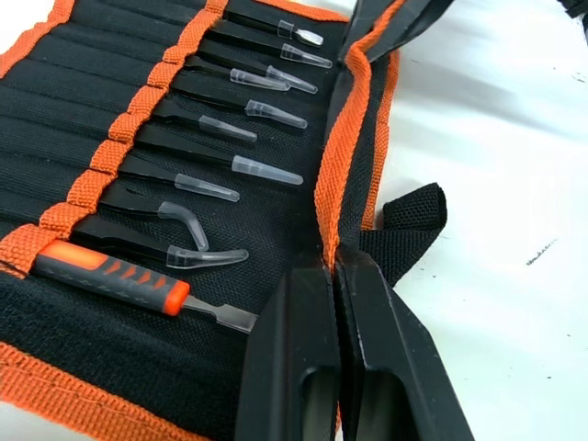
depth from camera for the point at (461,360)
around 0.115 m
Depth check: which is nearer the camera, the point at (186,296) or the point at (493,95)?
the point at (186,296)
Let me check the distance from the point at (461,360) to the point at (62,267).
around 0.120 m
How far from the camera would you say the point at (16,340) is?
around 0.081 m
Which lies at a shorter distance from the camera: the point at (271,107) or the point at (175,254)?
the point at (175,254)
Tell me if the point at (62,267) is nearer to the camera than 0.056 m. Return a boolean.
false
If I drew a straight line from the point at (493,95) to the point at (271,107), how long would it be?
around 0.125 m
